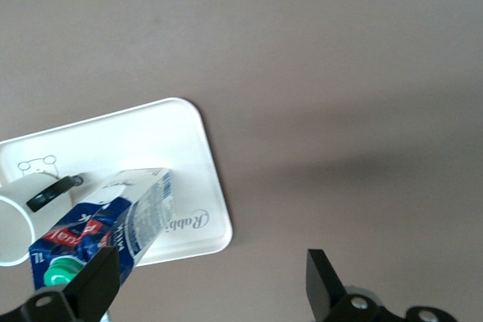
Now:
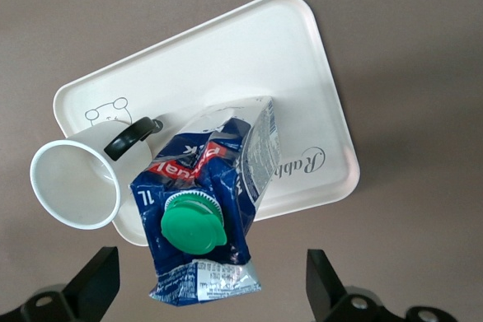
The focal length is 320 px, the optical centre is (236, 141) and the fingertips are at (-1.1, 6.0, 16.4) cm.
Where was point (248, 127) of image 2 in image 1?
[128, 204]
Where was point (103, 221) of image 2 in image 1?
[18, 260]
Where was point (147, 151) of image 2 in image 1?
[67, 200]
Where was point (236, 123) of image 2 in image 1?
[120, 201]
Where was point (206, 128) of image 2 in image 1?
[102, 199]
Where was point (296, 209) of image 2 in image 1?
[185, 256]
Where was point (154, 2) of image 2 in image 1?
[84, 88]
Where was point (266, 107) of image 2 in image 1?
[159, 180]
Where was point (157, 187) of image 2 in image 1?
[46, 251]
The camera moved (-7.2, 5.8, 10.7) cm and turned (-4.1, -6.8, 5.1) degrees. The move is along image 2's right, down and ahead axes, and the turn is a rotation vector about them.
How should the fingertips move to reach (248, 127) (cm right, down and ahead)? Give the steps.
In image 1: (128, 204)
Lens distortion: small
Corrected for the turn = (128, 204) rotated by (4.1, 6.8, -5.1) degrees = (175, 186)
Disparity in x = 175 - 248 = -73 px
Pixels from centre = 175 - 236 = -61 px
Depth = (focal length * move right - pixels from centre * move ahead) / disparity = (320 * (-7.2) - (-61) * 10.7) / (-73) = (-2304 - (-652.7)) / (-73) = -1651.3 / (-73) = 22.6 cm
Right of the camera = (x - centre x) * depth / focal length = (248 - 236) * 22.6 / 320 = 0.8 cm
Down from the camera = (y - centre y) * depth / focal length = (127 - 141) * 22.6 / 320 = -1.0 cm
From the fingertips = (right, down, depth) - fingertips = (0.8, -1.0, 22.6) - (-1.1, 6.0, 16.4) = (1.9, -7.0, 6.2) cm
If I closed now, would that point be between the fingertips? no
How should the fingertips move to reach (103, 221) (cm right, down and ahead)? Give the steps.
In image 1: (18, 260)
Lens distortion: small, but the point shifts too little to triangulate reliably
Estimated depth: about 31.4 cm
Right of the camera: about -13.2 cm
Down from the camera: about 8.0 cm
From the fingertips = (right, down, depth) - fingertips = (-13.2, 8.0, 31.4) - (-1.1, 6.0, 16.4) = (-12.1, 2.0, 15.0) cm
If I closed now, would that point be between the fingertips? no
